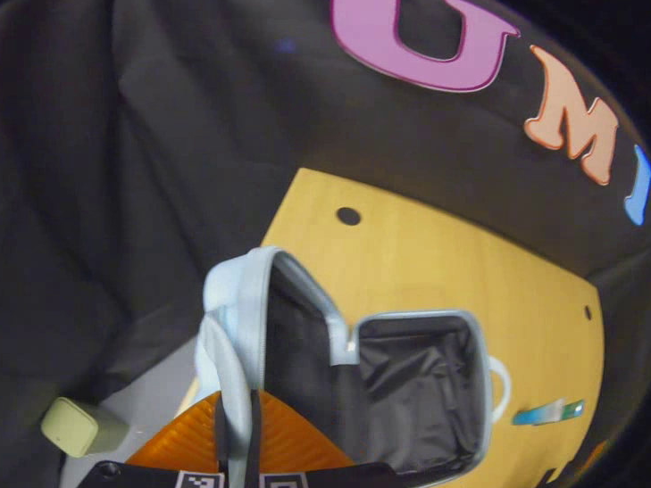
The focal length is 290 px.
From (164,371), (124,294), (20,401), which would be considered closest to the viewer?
(20,401)

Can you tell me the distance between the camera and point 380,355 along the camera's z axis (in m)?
0.392

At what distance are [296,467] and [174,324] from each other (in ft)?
3.357

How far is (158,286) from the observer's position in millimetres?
781

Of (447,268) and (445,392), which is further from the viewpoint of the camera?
(447,268)

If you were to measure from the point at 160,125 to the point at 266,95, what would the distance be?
0.276m

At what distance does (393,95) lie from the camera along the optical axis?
468 mm

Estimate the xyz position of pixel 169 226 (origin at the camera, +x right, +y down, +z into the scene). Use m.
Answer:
(-0.453, -0.071, 0.750)

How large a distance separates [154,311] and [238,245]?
397 mm

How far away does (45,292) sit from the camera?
1.176ft

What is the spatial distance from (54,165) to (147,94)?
0.279m

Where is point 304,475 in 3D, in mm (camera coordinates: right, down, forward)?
(0, 75, 58)

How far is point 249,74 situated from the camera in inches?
18.21

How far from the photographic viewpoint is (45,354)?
36.4 cm

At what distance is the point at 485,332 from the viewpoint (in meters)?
0.489

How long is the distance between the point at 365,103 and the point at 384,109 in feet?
0.125

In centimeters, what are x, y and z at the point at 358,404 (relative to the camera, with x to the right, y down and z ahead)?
(5.8, 23.3, 32.1)

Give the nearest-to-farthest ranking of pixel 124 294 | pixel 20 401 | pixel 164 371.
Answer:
pixel 20 401
pixel 124 294
pixel 164 371

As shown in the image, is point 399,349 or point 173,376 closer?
point 399,349

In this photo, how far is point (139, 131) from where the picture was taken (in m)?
0.530

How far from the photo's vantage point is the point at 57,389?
1.337ft

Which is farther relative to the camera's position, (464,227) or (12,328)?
(464,227)

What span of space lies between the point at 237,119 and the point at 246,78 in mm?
124
